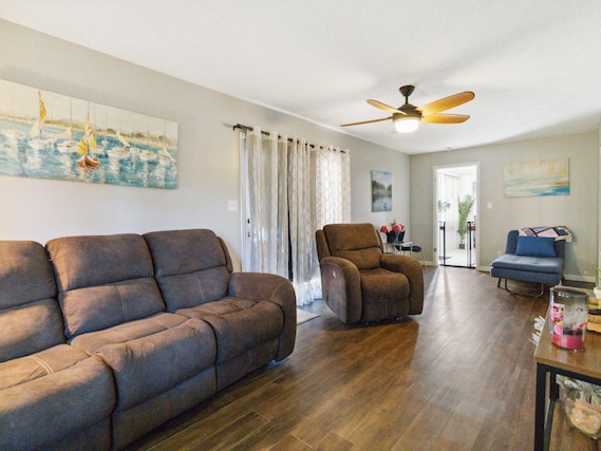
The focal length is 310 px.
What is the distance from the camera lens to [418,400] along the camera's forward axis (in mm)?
1897

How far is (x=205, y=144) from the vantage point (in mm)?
3064

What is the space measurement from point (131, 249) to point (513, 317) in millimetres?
3826

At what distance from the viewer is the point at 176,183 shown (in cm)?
283

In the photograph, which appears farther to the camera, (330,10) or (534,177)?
(534,177)

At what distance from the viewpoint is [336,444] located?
5.09 ft

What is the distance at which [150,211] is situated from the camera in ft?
8.76

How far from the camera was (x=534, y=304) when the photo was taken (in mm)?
3778

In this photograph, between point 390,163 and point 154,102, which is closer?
point 154,102

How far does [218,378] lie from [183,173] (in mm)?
1847

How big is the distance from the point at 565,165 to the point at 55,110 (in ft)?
22.4

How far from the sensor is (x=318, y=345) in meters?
2.71

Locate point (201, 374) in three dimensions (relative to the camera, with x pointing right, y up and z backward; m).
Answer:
(-0.59, -0.88, -1.82)

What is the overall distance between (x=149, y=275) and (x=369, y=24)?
2.37m

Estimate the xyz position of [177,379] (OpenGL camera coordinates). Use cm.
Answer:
(-66, -84, -166)

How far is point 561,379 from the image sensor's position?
169cm

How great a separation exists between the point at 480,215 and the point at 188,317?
5796 millimetres

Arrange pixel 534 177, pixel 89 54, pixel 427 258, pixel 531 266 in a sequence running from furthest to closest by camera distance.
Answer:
pixel 427 258 > pixel 534 177 > pixel 531 266 > pixel 89 54

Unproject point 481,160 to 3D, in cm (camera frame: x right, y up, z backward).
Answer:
(350, 127, -591)

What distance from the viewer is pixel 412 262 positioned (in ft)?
11.1

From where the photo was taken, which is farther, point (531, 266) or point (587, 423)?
point (531, 266)

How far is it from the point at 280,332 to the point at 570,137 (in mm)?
5846

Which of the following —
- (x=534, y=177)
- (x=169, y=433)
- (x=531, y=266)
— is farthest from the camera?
(x=534, y=177)
